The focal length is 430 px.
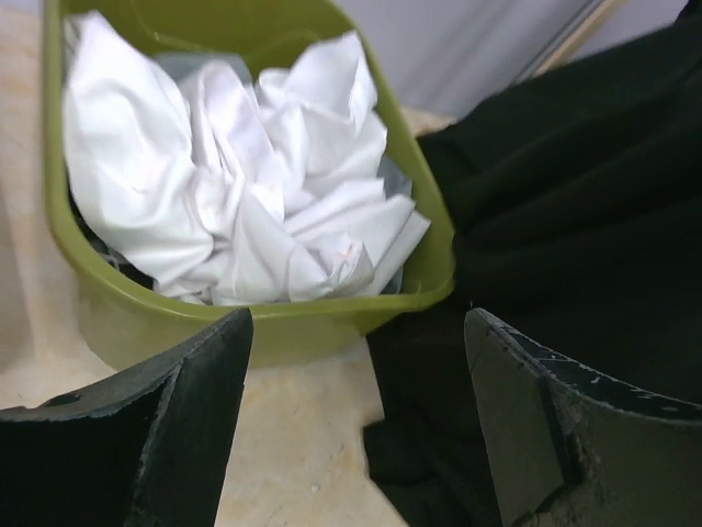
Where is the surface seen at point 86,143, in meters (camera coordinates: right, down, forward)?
(-0.161, -0.072, 0.252)

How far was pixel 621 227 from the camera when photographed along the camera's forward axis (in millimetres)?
298

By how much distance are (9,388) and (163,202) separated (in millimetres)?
166

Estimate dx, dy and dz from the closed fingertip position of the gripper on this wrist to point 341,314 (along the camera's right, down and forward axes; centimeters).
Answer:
(-1.0, 1.1, 11.1)

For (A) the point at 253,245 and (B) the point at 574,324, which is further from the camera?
(B) the point at 574,324

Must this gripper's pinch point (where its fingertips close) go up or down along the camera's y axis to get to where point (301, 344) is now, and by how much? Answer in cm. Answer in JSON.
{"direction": "down", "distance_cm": 4.2}

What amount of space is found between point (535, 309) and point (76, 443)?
1.063 ft

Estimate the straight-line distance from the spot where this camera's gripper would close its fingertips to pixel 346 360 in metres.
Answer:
0.30

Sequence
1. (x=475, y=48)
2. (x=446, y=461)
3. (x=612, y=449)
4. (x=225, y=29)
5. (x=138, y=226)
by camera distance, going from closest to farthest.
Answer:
(x=612, y=449)
(x=138, y=226)
(x=446, y=461)
(x=225, y=29)
(x=475, y=48)

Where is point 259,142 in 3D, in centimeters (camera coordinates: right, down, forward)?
(-7.6, -9.6, 33.5)

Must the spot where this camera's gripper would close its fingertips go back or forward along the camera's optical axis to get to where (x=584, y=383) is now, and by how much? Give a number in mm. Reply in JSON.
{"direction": "back", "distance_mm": 68}

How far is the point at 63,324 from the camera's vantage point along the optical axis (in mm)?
322

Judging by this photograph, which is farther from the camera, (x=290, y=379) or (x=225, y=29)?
(x=225, y=29)

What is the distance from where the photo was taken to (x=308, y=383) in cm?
40.2

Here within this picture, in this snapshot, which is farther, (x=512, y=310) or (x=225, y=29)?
(x=225, y=29)

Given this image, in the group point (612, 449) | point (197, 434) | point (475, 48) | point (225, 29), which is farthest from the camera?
point (475, 48)

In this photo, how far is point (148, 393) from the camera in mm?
78

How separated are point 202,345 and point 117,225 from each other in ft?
0.61

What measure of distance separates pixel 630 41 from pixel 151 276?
1.478 ft

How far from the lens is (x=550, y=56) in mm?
700

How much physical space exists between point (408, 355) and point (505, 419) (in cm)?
29.9

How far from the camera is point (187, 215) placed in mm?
281

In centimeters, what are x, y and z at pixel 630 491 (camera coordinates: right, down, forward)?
(3.9, 3.3, 6.1)

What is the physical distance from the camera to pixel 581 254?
0.31 m

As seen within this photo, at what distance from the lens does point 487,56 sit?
0.81 metres

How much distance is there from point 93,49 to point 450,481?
41.7 cm

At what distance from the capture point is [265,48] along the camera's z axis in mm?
489
